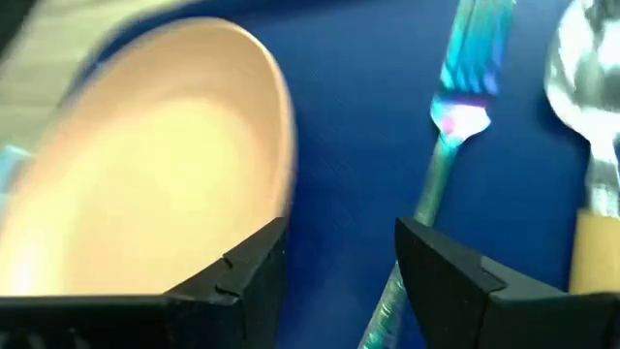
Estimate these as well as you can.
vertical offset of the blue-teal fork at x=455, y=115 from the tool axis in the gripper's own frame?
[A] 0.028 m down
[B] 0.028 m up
B
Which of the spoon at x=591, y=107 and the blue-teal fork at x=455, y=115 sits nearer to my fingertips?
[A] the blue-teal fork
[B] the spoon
A
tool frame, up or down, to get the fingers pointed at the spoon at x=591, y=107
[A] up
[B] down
A
